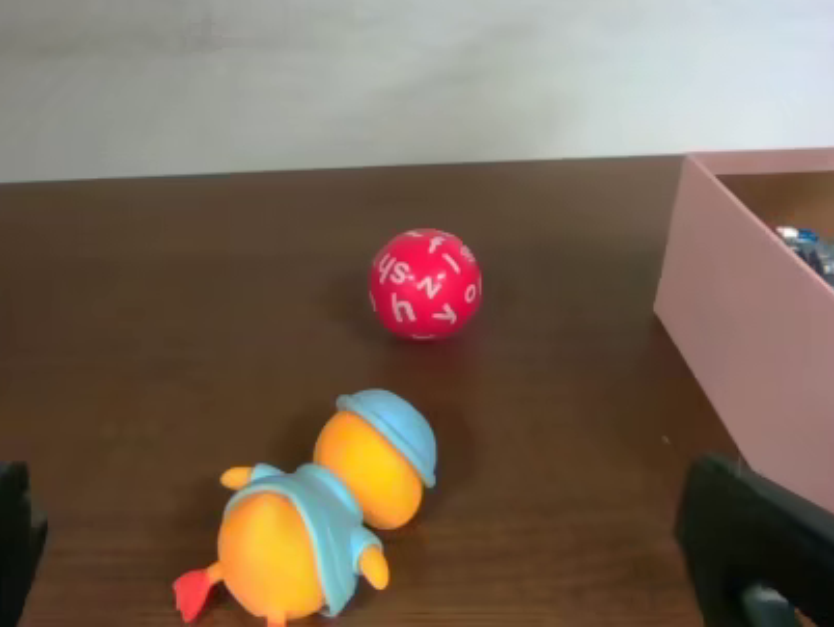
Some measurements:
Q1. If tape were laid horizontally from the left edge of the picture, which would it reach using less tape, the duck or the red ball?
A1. the duck

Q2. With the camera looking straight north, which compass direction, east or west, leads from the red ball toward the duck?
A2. west

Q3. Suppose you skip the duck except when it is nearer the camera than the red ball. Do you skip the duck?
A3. no

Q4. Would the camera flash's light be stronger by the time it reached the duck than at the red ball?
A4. yes

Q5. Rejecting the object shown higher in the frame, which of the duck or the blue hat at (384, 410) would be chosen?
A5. the duck

